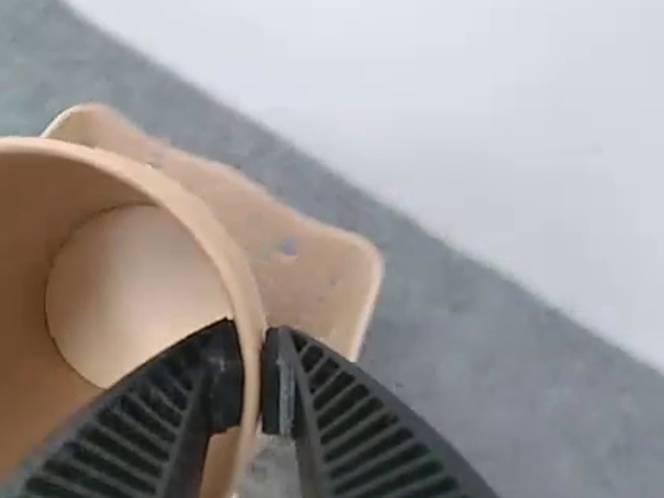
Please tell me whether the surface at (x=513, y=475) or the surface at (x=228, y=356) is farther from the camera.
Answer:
The surface at (x=513, y=475)
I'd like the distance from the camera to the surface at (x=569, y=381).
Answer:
About 513 mm
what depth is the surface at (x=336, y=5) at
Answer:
About 449 mm
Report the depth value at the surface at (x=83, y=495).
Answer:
About 87 mm
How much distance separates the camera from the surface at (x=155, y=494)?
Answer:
About 90 mm
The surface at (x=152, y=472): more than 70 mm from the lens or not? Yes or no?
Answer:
Yes
